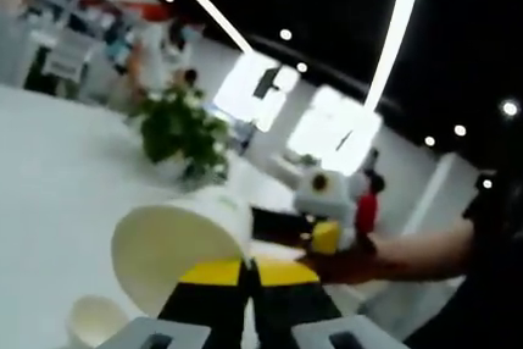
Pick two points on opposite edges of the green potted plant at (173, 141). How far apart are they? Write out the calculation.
Physical size ≈ 30.5 cm
Edges: (144, 152), (226, 124)
Size in pixels = √((226 - 144)² + (152 - 124)²) = 87 px
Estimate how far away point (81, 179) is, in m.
0.58
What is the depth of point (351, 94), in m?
5.04
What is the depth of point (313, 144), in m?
5.10
